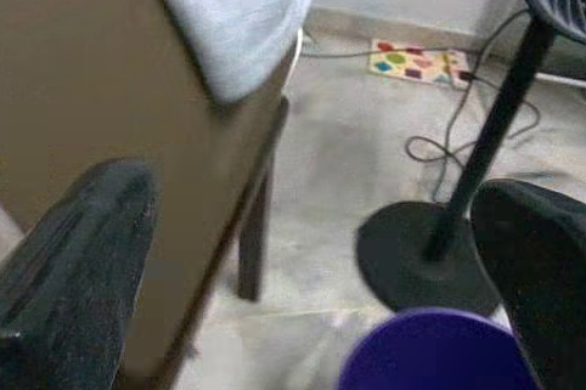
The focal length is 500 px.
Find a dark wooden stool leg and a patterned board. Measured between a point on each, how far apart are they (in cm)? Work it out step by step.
Dark wooden stool leg: pixel (254, 247), depth ≈ 77.1 cm
Patterned board: pixel (400, 60), depth ≈ 146.4 cm
Difference across the image ≈ 58.5 cm
Depth difference = 146.4 − 77.1 = 69.3 cm
Distance = √(difference across the image² + depth difference²) = √(58.5² + 69.3²) = 90.7 cm
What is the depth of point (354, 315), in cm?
87.1
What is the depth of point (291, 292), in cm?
89.0
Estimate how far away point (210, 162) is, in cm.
28.9
